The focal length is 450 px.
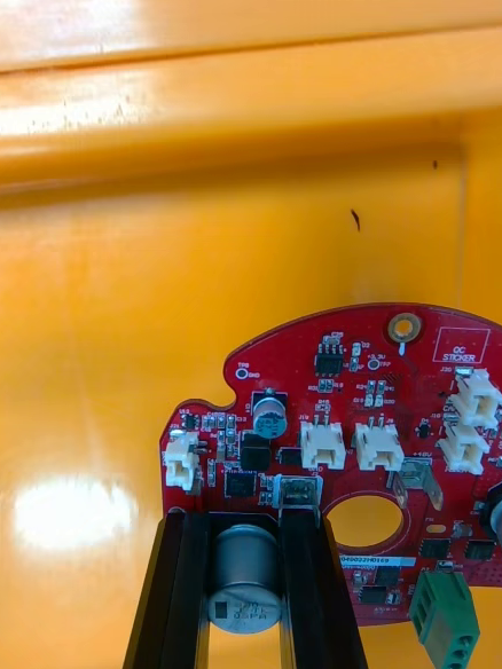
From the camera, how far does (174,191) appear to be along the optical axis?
153 millimetres

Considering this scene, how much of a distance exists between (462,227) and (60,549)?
0.703 ft

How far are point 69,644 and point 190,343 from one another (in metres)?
0.165

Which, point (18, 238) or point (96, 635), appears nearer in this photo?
point (18, 238)

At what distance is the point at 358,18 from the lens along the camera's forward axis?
0.140 metres

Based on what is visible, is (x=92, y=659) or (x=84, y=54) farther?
(x=92, y=659)

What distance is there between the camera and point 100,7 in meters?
0.133

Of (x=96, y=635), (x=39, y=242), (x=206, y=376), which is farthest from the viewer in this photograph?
(x=96, y=635)

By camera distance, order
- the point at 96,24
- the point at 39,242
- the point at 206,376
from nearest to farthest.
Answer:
the point at 96,24 → the point at 39,242 → the point at 206,376

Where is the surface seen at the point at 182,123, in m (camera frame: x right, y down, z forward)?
(-0.023, -0.070, 0.146)

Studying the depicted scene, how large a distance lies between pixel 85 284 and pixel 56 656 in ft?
0.612

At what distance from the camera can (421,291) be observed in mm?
173

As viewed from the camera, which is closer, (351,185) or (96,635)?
(351,185)

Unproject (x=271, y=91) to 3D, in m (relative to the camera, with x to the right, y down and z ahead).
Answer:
(0.007, -0.081, 0.145)

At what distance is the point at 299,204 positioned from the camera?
159mm

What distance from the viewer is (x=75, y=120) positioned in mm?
143

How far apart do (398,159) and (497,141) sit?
3.6 cm

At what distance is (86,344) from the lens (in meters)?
0.169

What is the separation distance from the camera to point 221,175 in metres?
0.153

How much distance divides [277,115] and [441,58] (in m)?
0.058

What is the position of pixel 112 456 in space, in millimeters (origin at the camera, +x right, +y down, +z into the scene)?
(-57, 50, 187)

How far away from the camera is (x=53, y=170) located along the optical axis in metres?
0.147
